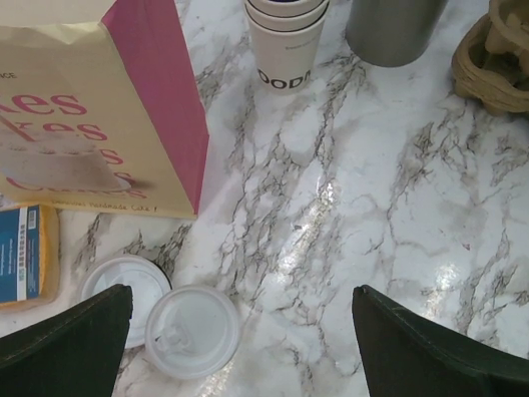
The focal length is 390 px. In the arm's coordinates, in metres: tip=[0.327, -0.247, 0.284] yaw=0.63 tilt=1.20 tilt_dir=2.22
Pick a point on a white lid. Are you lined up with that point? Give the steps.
White lid: pixel (192, 330)
Going straight down, the gripper lands at: (262, 347)
Error right in the picture ≈ -0.067 m
Error up in the picture ≈ 0.014 m
Picture right, in the arm's axes = (cos(yaw), sin(yaw)) = (cos(0.63), sin(0.63)) = (0.808, 0.589)
Picture up, in the arm's axes = (-sin(yaw), cos(yaw)) = (-0.589, 0.808)
Move = error right * picture right + error up * picture up = -0.067 * (0.808, 0.589) + 0.014 * (-0.589, 0.808) = (-0.062, -0.028) m
New position = tip + move = (0.327, -0.247) + (-0.062, -0.028) = (0.265, -0.275) m
Length of the move = sqrt((-0.062)^2 + (-0.028)^2) = 0.068 m
Lined up (within 0.02 m)? 0.068 >= 0.02, so no
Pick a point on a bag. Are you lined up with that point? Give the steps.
Bag: pixel (72, 115)
Going straight down, the gripper lands at: (262, 347)
Error right in the picture ≈ -0.119 m
Error up in the picture ≈ 0.135 m
Picture right, in the arm's axes = (cos(yaw), sin(yaw)) = (cos(0.63), sin(0.63)) = (0.808, 0.589)
Picture up, in the arm's axes = (-sin(yaw), cos(yaw)) = (-0.589, 0.808)
Move = error right * picture right + error up * picture up = -0.119 * (0.808, 0.589) + 0.135 * (-0.589, 0.808) = (-0.176, 0.039) m
New position = tip + move = (0.327, -0.247) + (-0.176, 0.039) = (0.151, -0.208) m
Length of the move = sqrt((-0.176)^2 + 0.039^2) = 0.180 m
Lined up (within 0.02 m)? 0.180 >= 0.02, so no
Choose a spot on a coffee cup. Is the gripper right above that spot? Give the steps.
Coffee cup: pixel (280, 24)
Going straight down, the gripper lands at: (262, 347)
Error right in the picture ≈ 0.023 m
Error up in the picture ≈ 0.283 m
Picture right, in the arm's axes = (cos(yaw), sin(yaw)) = (cos(0.63), sin(0.63)) = (0.808, 0.589)
Picture up, in the arm's axes = (-sin(yaw), cos(yaw)) = (-0.589, 0.808)
Move = error right * picture right + error up * picture up = 0.023 * (0.808, 0.589) + 0.283 * (-0.589, 0.808) = (-0.148, 0.242) m
New position = tip + move = (0.327, -0.247) + (-0.148, 0.242) = (0.179, -0.005) m
Length of the move = sqrt((-0.148)^2 + 0.242^2) = 0.284 m
Lined up (within 0.02 m)? 0.284 >= 0.02, so no
